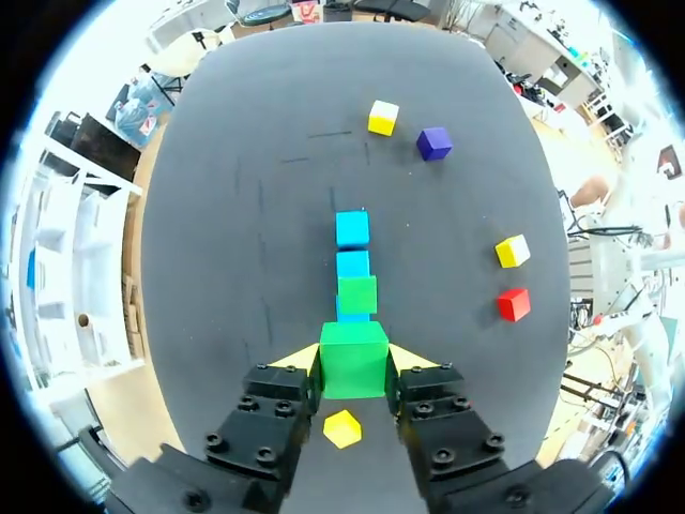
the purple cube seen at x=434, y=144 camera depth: 22.1 cm
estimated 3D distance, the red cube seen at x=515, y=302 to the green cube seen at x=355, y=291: 19.1 cm
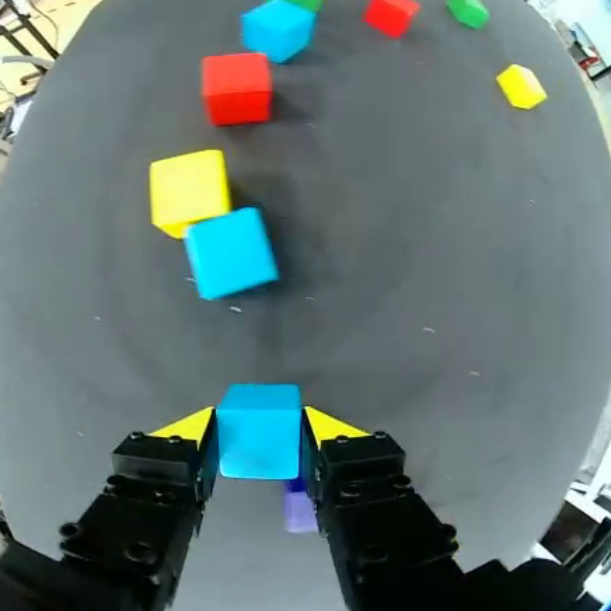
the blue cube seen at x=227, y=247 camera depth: 11.2 cm
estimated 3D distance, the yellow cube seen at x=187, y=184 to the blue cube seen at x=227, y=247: 3.2 cm
